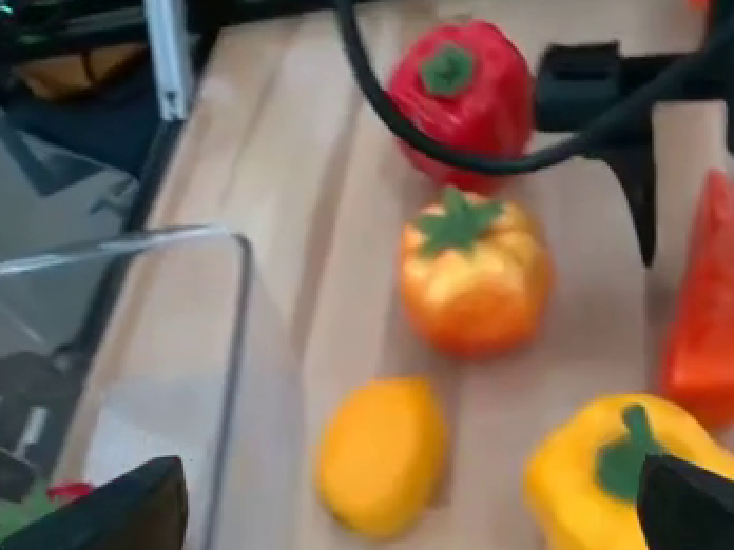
Can you tell how far the carrot at [709, 359] is from the camera?
1: 9.0 cm
2: 5.1 cm
3: 15.8 cm
4: 27.7 cm
Answer: 4
to reach the carrot at [709, 359] do the jaws go right?
1: Yes
2: No
Answer: 1
